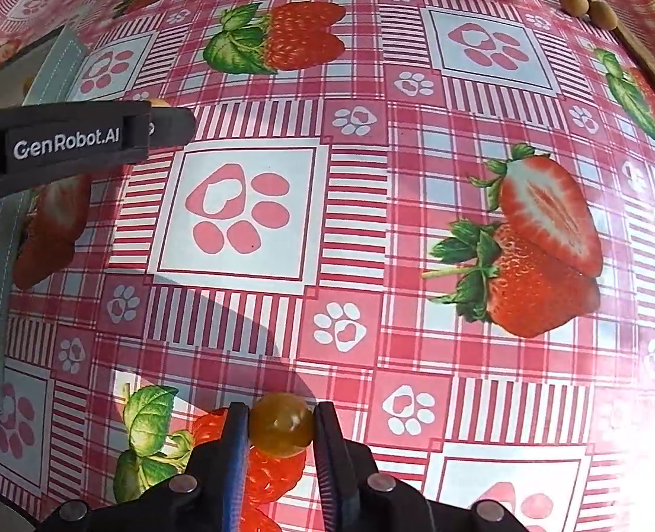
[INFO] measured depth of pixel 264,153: 16.1 cm
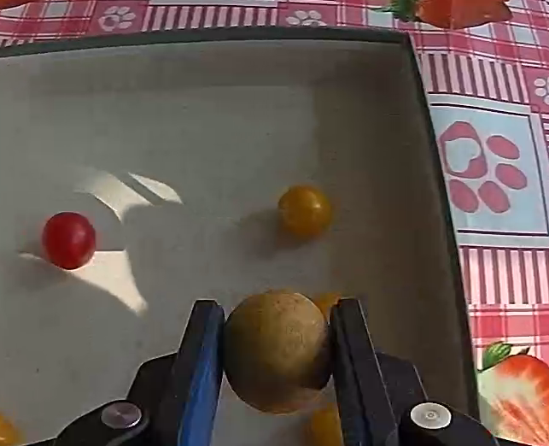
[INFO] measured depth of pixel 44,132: 21.8 cm
